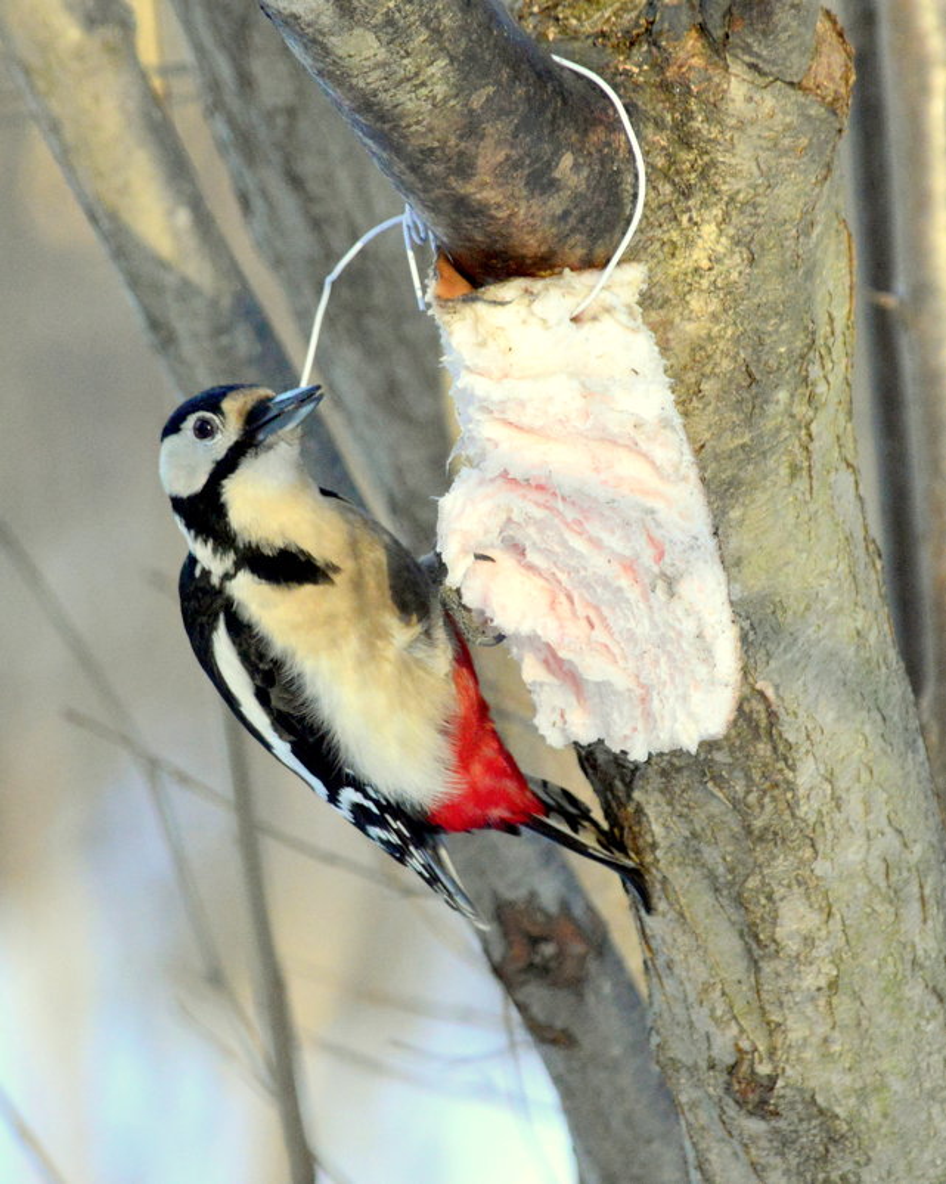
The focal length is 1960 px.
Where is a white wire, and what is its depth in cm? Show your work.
Location: (424, 233)
Edges: (315, 316), (642, 154)
Size in pixels = √((642 - 315)² + (316 - 154)²) = 365 px
Actual size ≈ 10.2 cm
Distance = focal length × actual size / size in pixels = 1960 × 10.2 / 365 = 54.8 cm
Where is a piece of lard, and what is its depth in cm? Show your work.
Location: (585, 515)
Edges: (518, 281), (651, 750)
Size in pixels = √((651 - 518)² + (750 - 281)²) = 487 px
Actual size ≈ 13.2 cm
Distance = focal length × actual size / size in pixels = 1960 × 13.2 / 487 = 53.1 cm
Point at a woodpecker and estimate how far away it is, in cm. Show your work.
Location: (341, 647)
Edges: (173, 417), (647, 904)
Size in pixels = √((647 - 173)² + (904 - 417)²) = 680 px
Actual size ≈ 23.6 cm
Distance = focal length × actual size / size in pixels = 1960 × 23.6 / 680 = 68.0 cm
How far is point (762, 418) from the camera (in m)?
0.51
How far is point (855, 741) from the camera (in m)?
0.55
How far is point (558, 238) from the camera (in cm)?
47.8
